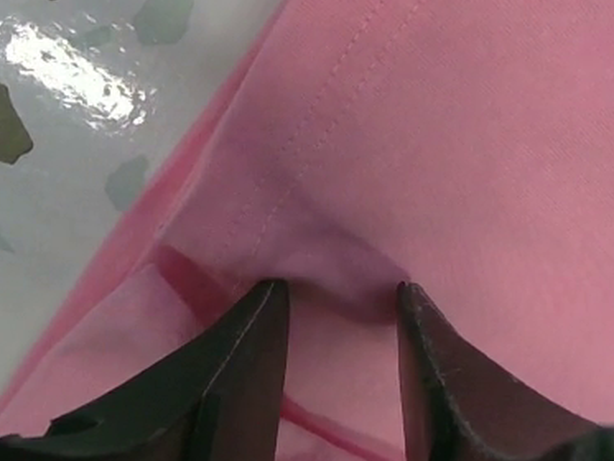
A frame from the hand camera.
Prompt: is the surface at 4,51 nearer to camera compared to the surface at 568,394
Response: yes

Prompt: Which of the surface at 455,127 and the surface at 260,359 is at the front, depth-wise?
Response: The surface at 260,359 is nearer the lens.

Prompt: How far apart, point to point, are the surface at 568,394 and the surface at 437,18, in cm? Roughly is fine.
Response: Just about 11 cm.

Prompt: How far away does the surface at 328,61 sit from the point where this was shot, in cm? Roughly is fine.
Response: It's 13 cm away.

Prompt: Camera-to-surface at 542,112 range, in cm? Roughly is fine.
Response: It's 14 cm away.

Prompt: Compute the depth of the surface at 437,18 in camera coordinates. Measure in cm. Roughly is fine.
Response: Close to 13 cm.

